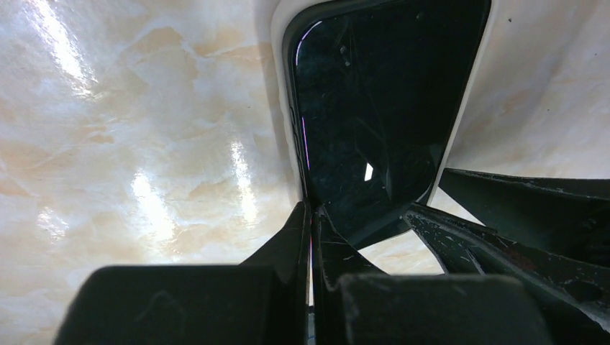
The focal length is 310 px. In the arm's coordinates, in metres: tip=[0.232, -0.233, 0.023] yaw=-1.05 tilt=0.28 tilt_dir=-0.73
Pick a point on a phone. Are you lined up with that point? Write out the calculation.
Phone: pixel (375, 108)
Where the gripper would land: (301, 187)
Gap right in the image ≈ 0.027 m
Gap up in the image ≈ 0.051 m
Image right, in the arm's axes = (cos(yaw), sin(yaw)) = (cos(-1.05), sin(-1.05)) = (0.498, -0.867)
Image up, in the arm's axes = (-sin(yaw), cos(yaw)) = (0.867, 0.498)
Move = gap right × image right + gap up × image up = 0.027 × (0.498, -0.867) + 0.051 × (0.867, 0.498) = (0.058, 0.002) m
New position = tip + move = (0.232, -0.233) + (0.058, 0.002) = (0.290, -0.231) m
Length of the move = √(0.058² + 0.002²) = 0.058 m
Lined up (within 0.02 m)? 0.058 ≥ 0.02, so no
